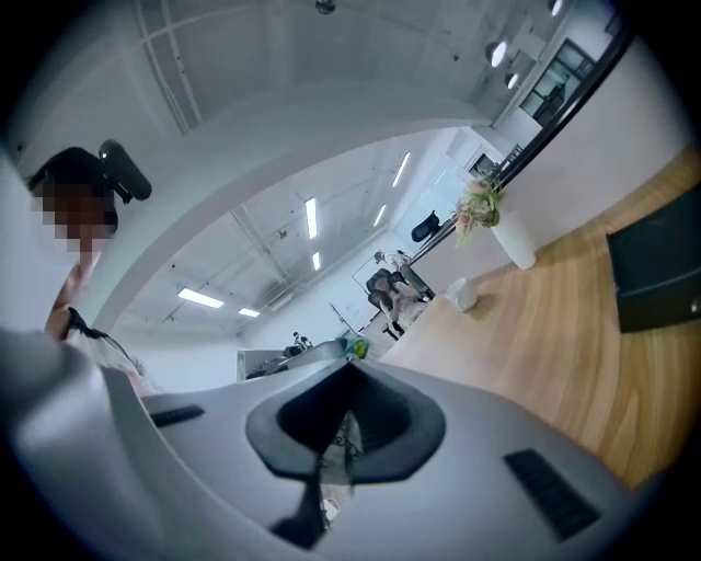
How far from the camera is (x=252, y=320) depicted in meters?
5.10

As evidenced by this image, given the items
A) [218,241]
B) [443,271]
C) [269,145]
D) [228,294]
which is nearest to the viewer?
[443,271]

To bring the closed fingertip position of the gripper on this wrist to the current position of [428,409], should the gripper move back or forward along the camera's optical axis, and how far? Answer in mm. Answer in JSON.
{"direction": "back", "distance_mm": 55}

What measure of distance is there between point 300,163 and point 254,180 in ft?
1.35

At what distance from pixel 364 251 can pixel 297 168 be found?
469.4 centimetres

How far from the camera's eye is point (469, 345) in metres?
0.36

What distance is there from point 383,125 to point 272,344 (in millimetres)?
5896

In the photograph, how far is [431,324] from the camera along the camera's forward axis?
2.141ft

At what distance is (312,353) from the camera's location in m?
0.13

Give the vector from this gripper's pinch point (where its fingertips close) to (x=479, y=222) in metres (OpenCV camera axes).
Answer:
(0.373, -0.205, 0.278)

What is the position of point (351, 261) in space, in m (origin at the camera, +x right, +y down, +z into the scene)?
(0.042, -0.537, 5.784)

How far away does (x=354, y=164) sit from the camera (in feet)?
10.64

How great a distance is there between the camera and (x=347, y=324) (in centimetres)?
506.8

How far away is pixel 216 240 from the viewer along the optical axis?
2394 mm

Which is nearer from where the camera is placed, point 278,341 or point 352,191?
point 352,191

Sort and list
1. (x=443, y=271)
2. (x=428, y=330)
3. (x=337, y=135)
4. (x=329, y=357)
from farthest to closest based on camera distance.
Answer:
(x=337, y=135) → (x=443, y=271) → (x=428, y=330) → (x=329, y=357)

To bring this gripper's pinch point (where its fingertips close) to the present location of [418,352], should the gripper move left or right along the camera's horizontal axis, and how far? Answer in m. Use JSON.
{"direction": "right", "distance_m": 0.259}

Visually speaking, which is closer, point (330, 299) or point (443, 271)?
point (443, 271)

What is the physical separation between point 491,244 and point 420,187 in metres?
5.38

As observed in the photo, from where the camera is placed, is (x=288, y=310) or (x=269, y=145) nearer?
(x=269, y=145)

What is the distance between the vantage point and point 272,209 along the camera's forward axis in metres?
2.86

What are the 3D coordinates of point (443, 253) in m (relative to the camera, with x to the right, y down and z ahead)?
(0.447, -0.110, 0.726)

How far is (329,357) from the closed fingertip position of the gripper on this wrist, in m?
0.03

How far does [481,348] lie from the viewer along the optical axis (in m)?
0.32

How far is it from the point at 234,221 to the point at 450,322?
3214 mm

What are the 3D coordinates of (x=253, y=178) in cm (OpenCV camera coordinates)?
(-69.7, -71.4, 99.1)

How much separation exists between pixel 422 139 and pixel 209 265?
5870 mm
